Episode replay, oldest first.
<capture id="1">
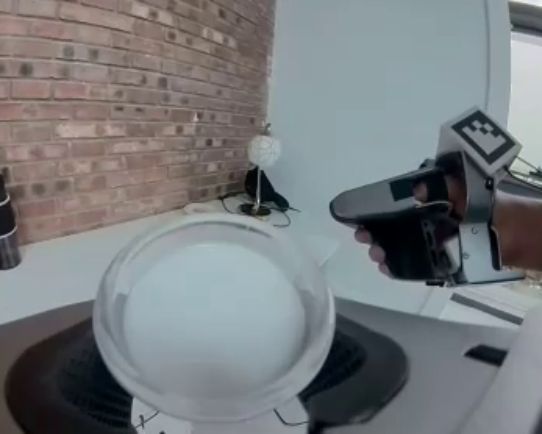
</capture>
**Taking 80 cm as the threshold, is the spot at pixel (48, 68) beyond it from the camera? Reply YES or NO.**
NO

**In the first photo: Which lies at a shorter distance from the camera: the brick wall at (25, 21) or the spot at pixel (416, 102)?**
The brick wall at (25, 21) is closest.

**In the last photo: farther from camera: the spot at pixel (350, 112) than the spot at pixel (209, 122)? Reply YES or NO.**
YES

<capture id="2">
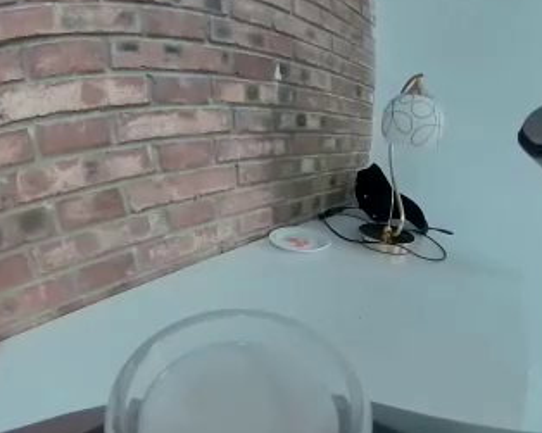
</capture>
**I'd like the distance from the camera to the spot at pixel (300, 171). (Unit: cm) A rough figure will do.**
The depth is 72 cm.

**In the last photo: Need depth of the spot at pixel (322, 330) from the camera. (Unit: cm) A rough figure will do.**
I'd estimate 35 cm.

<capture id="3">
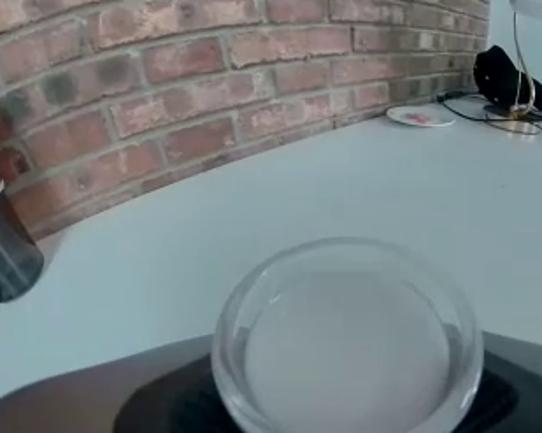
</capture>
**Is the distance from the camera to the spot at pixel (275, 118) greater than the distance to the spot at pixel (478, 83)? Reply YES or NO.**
NO

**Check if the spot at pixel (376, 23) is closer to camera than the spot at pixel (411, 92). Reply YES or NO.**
YES

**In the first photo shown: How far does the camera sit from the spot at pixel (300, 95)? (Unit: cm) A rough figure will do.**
Roughly 115 cm.

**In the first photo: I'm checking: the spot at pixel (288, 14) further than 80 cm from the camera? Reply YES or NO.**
YES

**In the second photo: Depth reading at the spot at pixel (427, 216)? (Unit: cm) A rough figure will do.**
It's roughly 90 cm from the lens.

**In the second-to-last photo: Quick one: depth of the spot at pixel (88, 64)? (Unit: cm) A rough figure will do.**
About 31 cm.

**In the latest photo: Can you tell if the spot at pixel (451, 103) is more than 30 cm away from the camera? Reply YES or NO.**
YES

